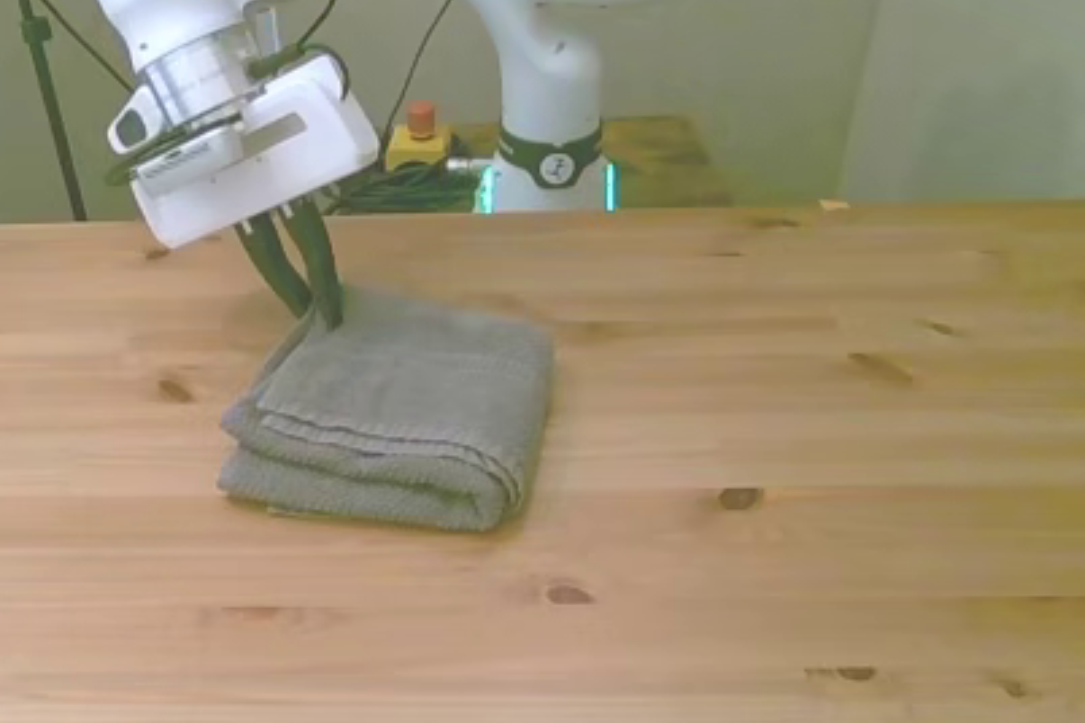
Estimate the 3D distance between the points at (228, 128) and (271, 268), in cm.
11.2
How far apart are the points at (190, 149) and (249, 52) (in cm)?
8.5
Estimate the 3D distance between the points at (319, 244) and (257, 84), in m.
0.121
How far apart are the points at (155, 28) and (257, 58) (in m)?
0.074
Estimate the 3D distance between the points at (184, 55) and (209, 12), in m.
0.035
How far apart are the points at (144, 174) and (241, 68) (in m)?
0.123
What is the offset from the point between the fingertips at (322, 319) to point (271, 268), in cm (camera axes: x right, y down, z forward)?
-3.7, -3.8, -1.2
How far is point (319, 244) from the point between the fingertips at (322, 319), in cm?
6.3
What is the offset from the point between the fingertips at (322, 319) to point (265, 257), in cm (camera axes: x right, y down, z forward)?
-4.1, -4.6, -1.4
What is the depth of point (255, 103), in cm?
73.5
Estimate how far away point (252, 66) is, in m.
0.740
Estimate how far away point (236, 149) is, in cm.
76.0
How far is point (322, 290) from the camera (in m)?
0.782
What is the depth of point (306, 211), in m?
0.763
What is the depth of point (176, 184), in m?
0.793
